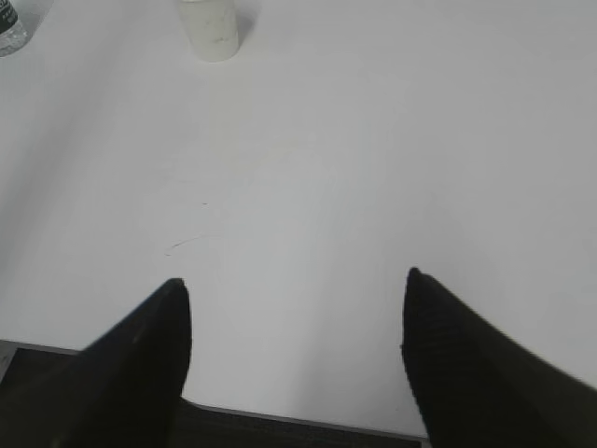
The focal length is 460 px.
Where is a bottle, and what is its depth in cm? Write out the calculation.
Location: (208, 19)
Edge pixels: (186, 32), (236, 26)
Size in pixels = √((236 − 186)² + (32 − 26)²) = 50 px
Physical size ≈ 5.5 cm
Depth = focal length × physical size / size in pixels = 460 × 5.5 / 50 = 50.6 cm
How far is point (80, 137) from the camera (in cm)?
47.0
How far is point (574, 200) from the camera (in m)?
0.391
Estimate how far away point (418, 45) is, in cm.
52.0
